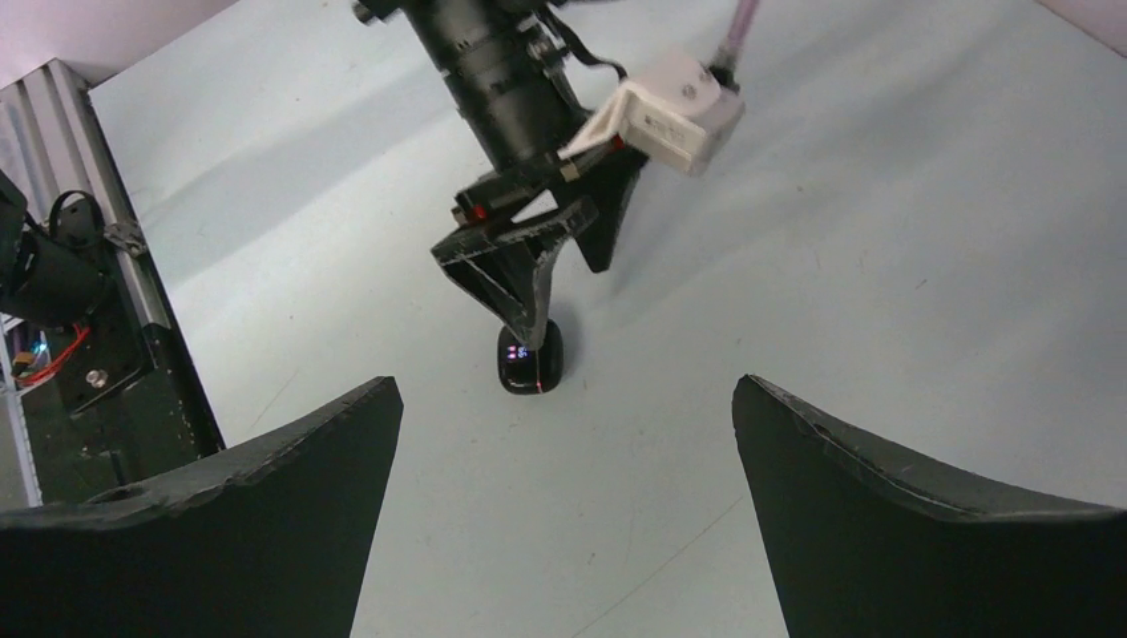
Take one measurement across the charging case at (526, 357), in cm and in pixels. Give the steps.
Real size ~ 4.4 cm
Endpoints: (497, 357), (562, 357)
Size in the image = 562 - 497 = 65 px
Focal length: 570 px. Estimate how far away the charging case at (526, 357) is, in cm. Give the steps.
Depth = focal length * real size / size in the image = 570 * 4.4 / 65 = 38.6 cm
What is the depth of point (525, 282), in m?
0.308
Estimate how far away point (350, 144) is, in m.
0.502
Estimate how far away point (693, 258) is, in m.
0.412
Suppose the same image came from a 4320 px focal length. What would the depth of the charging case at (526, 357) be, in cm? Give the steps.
Depth = focal length * real size / size in the image = 4320 * 4.4 / 65 = 292.4 cm
